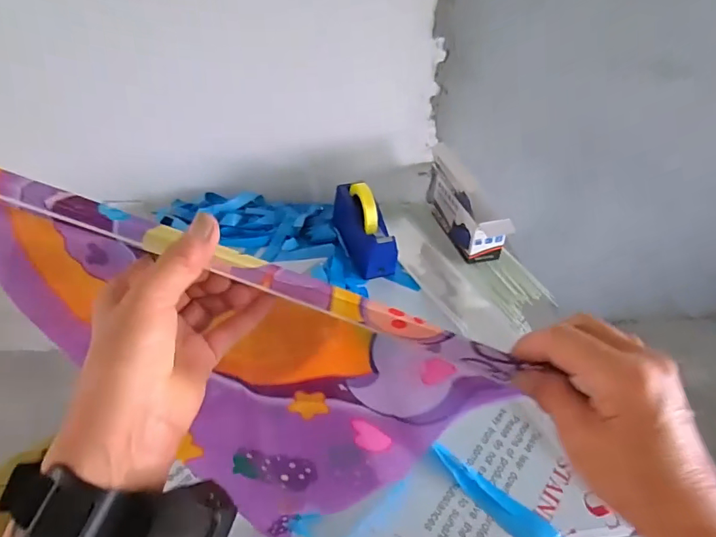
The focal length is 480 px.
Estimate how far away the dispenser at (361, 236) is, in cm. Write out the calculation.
Edge pixels: (341, 184), (385, 277)
Real size ≈ 20.9 cm
Size in the image = sqrt((385 - 341)^2 + (277 - 184)^2) = 103 px
Distance = focal length * real size / size in the image = 480 * 20.9 / 103 = 97.4 cm
